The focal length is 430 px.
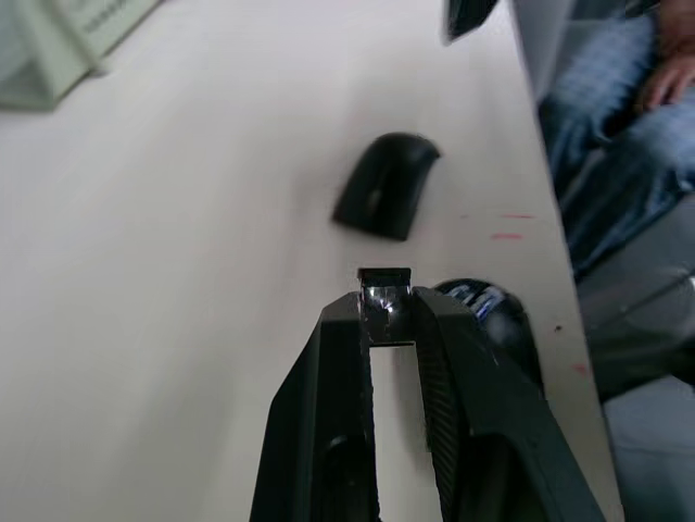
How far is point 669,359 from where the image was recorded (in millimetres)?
398

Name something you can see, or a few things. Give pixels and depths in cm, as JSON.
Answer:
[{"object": "receiver", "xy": [384, 287], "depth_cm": 10.1}]

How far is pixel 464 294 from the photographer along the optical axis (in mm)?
240

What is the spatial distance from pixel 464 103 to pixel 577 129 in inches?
21.18

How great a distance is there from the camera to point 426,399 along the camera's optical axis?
0.271 feet

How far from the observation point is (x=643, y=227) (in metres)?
0.79

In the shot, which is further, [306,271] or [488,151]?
[488,151]

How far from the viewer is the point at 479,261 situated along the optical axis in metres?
0.27

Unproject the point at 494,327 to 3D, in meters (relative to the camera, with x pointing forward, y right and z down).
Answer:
(0.222, 0.078, 0.036)

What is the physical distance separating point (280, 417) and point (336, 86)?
0.39 meters

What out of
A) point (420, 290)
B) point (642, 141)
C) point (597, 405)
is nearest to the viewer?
point (420, 290)

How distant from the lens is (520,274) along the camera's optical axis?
26.2cm

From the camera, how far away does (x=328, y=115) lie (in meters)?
0.38

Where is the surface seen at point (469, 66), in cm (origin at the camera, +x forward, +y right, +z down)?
(41.1, 12.0, -18.6)

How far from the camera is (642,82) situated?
77.6 centimetres

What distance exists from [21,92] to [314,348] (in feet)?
1.61

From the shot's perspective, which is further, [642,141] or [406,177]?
[642,141]

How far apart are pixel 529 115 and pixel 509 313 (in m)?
0.21
